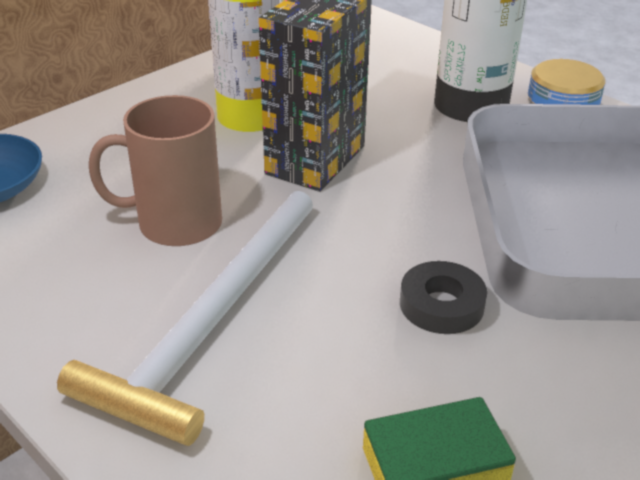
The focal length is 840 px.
need width of the roll of tape
Use cm. Answer: 7.1
How wide is the mug where the fingers would close on it? Use cm. Answer: 11.5
Depth of the mug from the viewer? Use cm. Answer: 72.1
Any idea how far the mug located at <168, 169> is from the roll of tape located at <440, 310>? Use cm. Answer: 25.9
